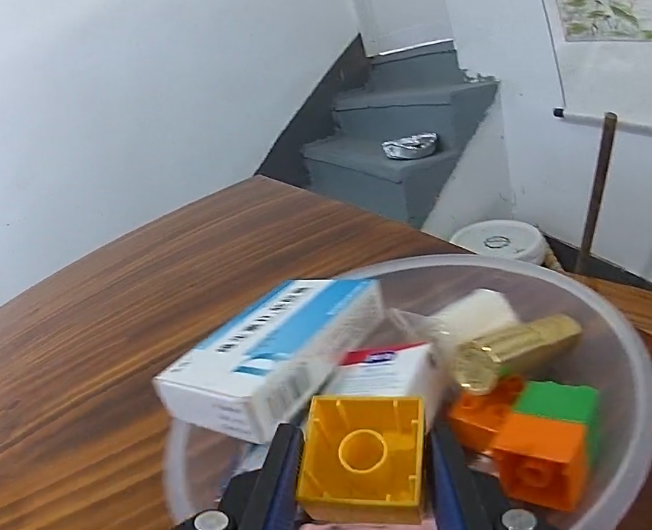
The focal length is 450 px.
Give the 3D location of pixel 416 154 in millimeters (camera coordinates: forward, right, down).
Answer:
(1402, 287, -361)

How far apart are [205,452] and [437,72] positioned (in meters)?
1.768

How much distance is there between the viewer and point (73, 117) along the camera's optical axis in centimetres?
169.9

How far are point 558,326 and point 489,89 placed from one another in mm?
1365

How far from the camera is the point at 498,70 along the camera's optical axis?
4.270 feet

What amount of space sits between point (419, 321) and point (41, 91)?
6.815ft

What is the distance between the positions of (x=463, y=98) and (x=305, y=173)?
3.342 ft

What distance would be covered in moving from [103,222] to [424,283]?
6.386 feet

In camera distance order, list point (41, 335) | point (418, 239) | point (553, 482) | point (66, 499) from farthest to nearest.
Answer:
point (41, 335) → point (418, 239) → point (66, 499) → point (553, 482)

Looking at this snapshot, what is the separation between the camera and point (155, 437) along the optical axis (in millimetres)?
257

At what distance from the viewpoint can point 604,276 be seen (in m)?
1.172

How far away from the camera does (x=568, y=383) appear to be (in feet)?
0.662

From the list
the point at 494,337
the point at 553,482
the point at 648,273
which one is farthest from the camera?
the point at 648,273

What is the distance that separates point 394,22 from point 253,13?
0.648 meters

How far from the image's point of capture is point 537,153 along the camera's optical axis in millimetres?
1287

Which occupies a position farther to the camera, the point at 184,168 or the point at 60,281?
the point at 184,168

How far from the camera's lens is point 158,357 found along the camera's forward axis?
1.146 feet

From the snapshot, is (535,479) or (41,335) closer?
(535,479)

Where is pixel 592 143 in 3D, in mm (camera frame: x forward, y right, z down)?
(1056, 724, -363)

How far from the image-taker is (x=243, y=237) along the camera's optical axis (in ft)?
1.859

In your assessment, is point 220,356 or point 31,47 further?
point 31,47

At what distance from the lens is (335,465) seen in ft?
0.366

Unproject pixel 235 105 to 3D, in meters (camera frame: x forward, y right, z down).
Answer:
(1.970, -0.423, -0.748)
